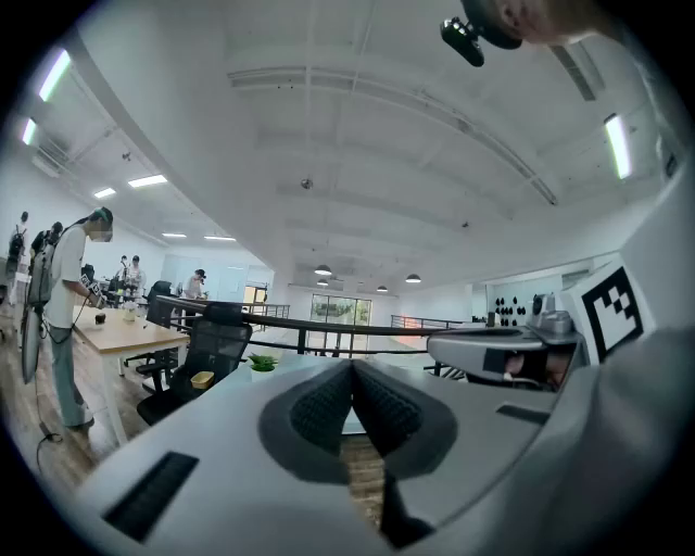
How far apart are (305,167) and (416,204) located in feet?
8.45

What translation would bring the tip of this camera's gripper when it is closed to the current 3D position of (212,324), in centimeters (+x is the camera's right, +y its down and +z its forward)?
(-106.3, 30.7, 93.9)

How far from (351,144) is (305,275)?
604.3 centimetres

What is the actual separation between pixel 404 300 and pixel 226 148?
7.70 metres

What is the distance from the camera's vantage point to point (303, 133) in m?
2.02

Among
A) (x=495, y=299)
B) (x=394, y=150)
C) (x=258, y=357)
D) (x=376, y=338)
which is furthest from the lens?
(x=376, y=338)

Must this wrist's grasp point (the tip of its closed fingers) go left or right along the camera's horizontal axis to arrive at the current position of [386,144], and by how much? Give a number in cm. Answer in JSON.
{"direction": "right", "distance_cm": 62.6}

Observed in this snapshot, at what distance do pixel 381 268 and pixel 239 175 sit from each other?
6292 millimetres

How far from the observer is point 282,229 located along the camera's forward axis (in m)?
4.68

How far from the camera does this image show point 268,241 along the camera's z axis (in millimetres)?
4037

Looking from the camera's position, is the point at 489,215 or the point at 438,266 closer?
the point at 489,215

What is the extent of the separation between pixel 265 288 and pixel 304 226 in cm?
262.1

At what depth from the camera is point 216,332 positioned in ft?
3.36

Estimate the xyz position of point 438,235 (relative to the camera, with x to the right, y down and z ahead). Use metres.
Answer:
(2.770, -1.312, 4.468)

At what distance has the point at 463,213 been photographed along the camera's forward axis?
3.35m

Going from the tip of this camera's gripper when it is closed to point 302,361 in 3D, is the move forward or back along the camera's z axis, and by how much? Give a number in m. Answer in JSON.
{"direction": "forward", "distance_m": 0.952}

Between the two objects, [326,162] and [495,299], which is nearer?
[326,162]

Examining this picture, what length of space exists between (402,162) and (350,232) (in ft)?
8.98

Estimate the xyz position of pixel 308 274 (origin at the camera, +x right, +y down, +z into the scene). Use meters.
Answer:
(-1.769, -0.200, 7.585)

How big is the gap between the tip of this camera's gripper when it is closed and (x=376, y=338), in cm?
767.3

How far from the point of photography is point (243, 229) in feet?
9.01

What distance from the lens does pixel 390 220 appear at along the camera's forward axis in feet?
13.83

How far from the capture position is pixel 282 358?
102.0cm

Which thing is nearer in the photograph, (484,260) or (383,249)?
(484,260)

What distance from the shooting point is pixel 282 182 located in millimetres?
3197

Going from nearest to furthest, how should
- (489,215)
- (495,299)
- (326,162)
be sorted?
(326,162), (489,215), (495,299)

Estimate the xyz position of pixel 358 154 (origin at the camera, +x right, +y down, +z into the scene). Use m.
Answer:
(0.215, -2.134, 2.412)
